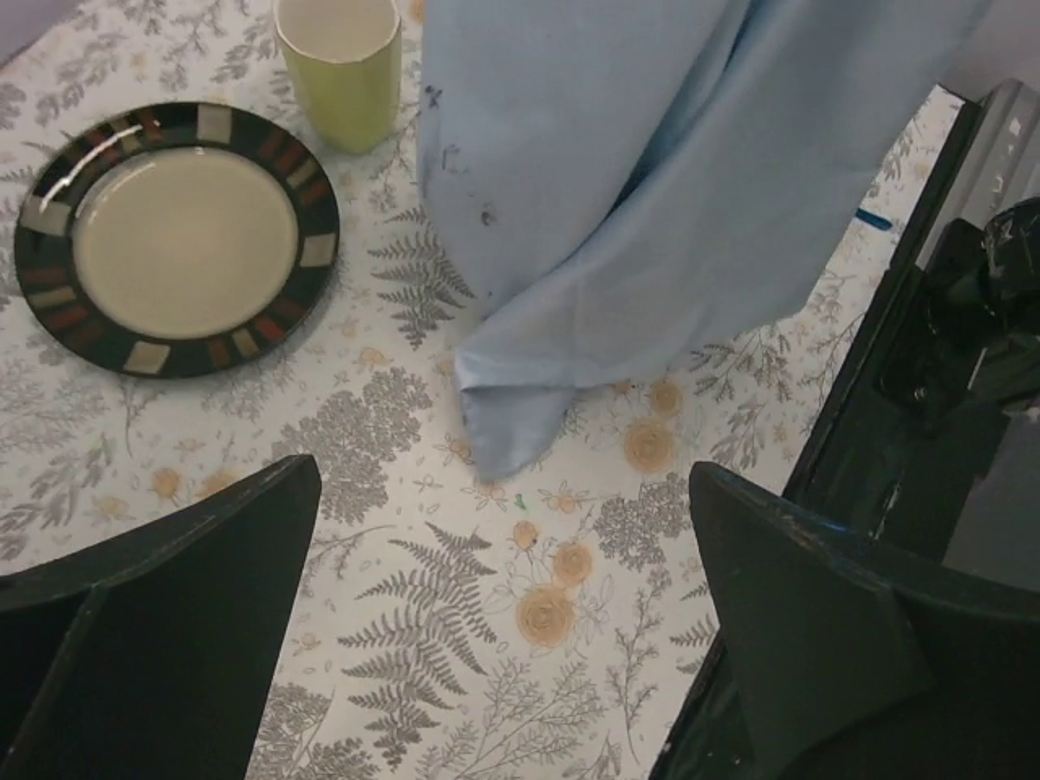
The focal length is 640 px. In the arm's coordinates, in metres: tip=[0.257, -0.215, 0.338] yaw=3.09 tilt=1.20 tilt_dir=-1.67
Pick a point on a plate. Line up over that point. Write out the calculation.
Plate: at (179, 231)
Spot straight below the gripper: (446, 563)
Gap right in the image ≈ -0.209 m
Gap up in the image ≈ 0.237 m
Image right, in the arm's axes = (cos(yaw), sin(yaw)) = (cos(3.09), sin(3.09)) = (-0.999, 0.052)
Image up, in the arm's axes = (-sin(yaw), cos(yaw)) = (-0.052, -0.999)
Move = gap right * image right + gap up * image up = -0.209 * (-0.999, 0.052) + 0.237 * (-0.052, -0.999) = (0.196, -0.248) m
Target = tip + move = (0.257, -0.215) + (0.196, -0.248) = (0.453, -0.463) m
Distance to move = sqrt(0.196^2 + (-0.248)^2) = 0.316 m
Lined up before the move (within 0.02 m)? 0.316 >= 0.02, so no
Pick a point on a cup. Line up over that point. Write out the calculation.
Cup: at (342, 44)
Spot straight below the gripper: (446, 563)
Gap right in the image ≈ -0.090 m
Gap up in the image ≈ 0.343 m
Image right, in the arm's axes = (cos(yaw), sin(yaw)) = (cos(3.09), sin(3.09)) = (-0.999, 0.052)
Image up, in the arm's axes = (-sin(yaw), cos(yaw)) = (-0.052, -0.999)
Move = gap right * image right + gap up * image up = -0.090 * (-0.999, 0.052) + 0.343 * (-0.052, -0.999) = (0.072, -0.347) m
Target = tip + move = (0.257, -0.215) + (0.072, -0.347) = (0.329, -0.562) m
Distance to move = sqrt(0.072^2 + (-0.347)^2) = 0.354 m
Lined up before the move (within 0.02 m)? 0.354 >= 0.02, so no
